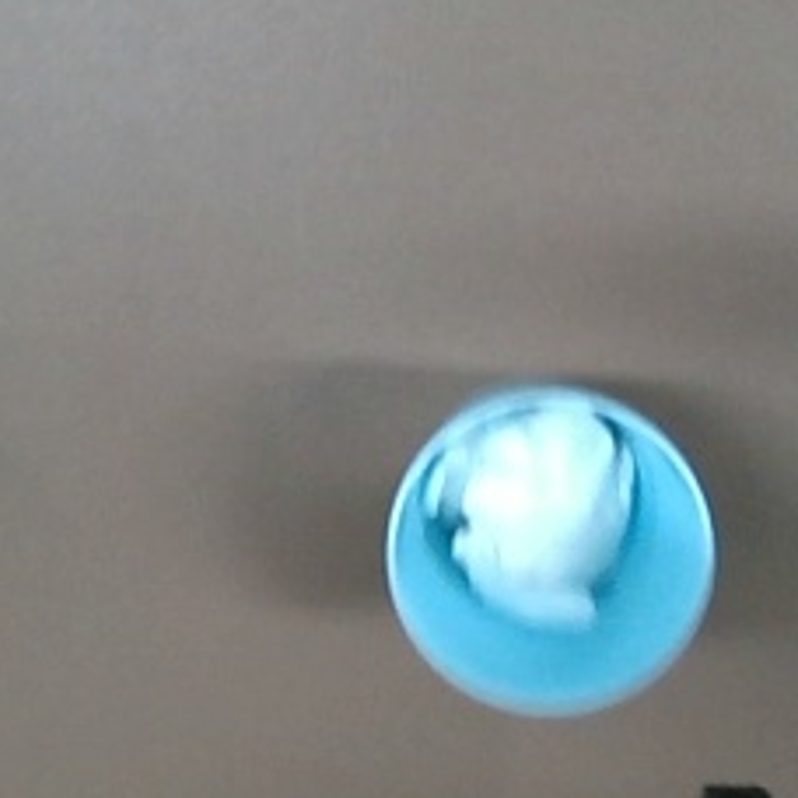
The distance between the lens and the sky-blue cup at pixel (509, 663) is 350 millimetres.
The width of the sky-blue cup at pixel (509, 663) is 84 millimetres.
